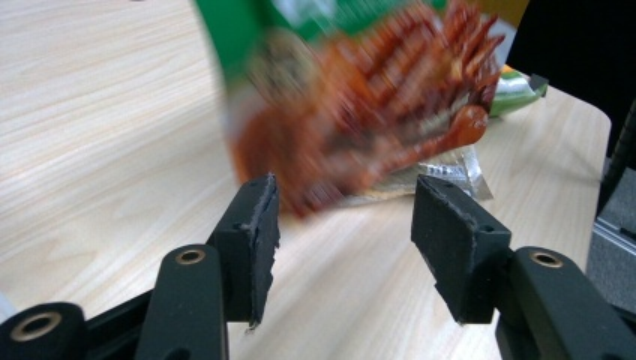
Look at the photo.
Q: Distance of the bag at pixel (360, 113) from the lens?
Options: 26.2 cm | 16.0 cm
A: 16.0 cm
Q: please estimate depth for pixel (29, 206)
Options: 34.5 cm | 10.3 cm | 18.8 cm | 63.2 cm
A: 18.8 cm
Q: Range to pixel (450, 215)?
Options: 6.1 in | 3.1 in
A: 3.1 in
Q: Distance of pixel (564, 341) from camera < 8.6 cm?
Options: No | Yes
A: Yes
